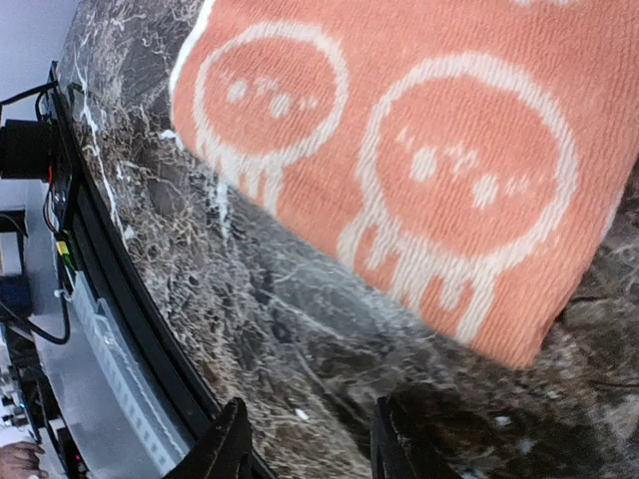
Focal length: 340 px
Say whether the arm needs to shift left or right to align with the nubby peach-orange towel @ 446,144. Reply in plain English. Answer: For alignment with the nubby peach-orange towel, the direction of travel is right.
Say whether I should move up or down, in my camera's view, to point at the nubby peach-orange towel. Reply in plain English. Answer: In image space, the end effector points at the nubby peach-orange towel after moving up.
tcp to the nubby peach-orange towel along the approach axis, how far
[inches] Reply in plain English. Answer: Ignoring sideways offset, the nubby peach-orange towel is ahead of the fingertips along the approach axis by 0.6 inches.
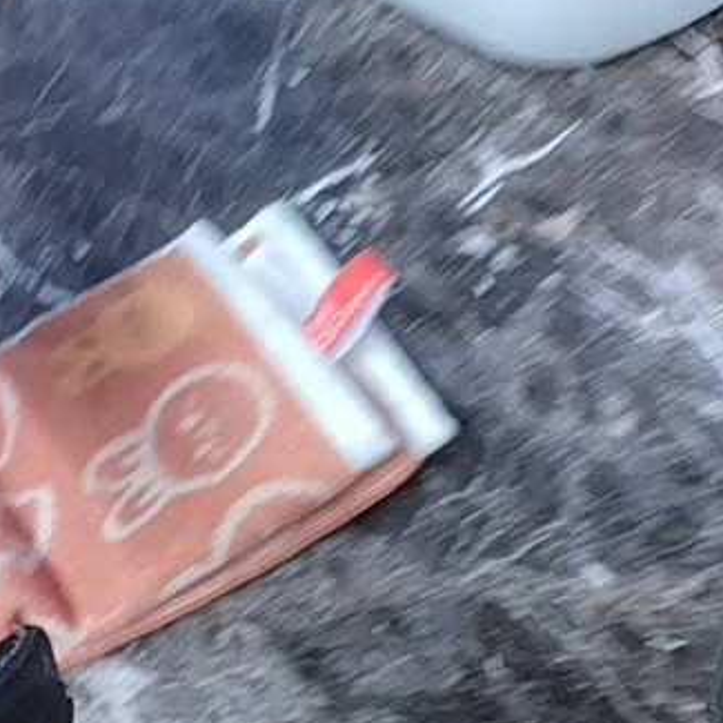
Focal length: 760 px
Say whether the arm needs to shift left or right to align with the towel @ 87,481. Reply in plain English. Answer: For alignment with the towel @ 87,481, the direction of travel is left.
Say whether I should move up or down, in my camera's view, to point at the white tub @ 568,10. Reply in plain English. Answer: In image space, the end effector points at the white tub after moving up.
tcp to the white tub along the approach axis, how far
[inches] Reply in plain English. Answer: Ignoring sideways offset, the white tub is ahead of the fingertips along the approach axis by 10.6 inches.
